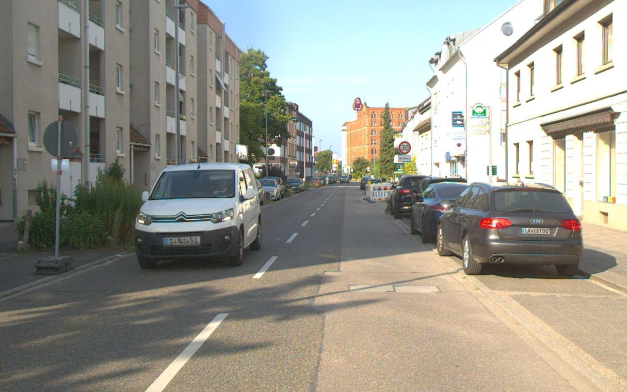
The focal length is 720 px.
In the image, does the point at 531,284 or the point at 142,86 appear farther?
the point at 142,86

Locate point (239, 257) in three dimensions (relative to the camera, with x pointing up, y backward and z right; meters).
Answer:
(-1.06, -13.10, -1.33)

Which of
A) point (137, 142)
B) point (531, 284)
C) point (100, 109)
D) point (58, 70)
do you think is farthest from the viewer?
point (137, 142)

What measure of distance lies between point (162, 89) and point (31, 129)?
54.6ft

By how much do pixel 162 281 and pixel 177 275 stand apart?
0.72 m

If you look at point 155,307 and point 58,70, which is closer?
point 155,307

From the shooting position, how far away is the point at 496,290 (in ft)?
32.0

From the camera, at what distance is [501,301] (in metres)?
8.94

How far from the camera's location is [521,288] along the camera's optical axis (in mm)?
9945

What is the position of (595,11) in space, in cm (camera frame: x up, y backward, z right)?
(550, -2200, 884)

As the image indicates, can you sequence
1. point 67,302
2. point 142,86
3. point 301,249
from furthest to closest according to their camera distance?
point 142,86
point 301,249
point 67,302

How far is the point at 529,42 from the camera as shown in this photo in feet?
98.8

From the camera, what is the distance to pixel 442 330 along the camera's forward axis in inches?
281

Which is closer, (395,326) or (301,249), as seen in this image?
(395,326)

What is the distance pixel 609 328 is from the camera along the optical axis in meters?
7.11

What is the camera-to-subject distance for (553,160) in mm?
27369

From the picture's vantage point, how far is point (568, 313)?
7.95 meters

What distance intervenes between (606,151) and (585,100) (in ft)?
5.91

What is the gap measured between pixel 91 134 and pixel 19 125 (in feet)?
19.3

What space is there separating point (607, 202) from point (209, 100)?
38631 mm

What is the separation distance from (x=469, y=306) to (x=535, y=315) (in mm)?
873

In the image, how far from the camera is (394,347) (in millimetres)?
6583

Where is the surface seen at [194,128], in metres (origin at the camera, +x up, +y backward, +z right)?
(4.42, -50.16, -8.12)
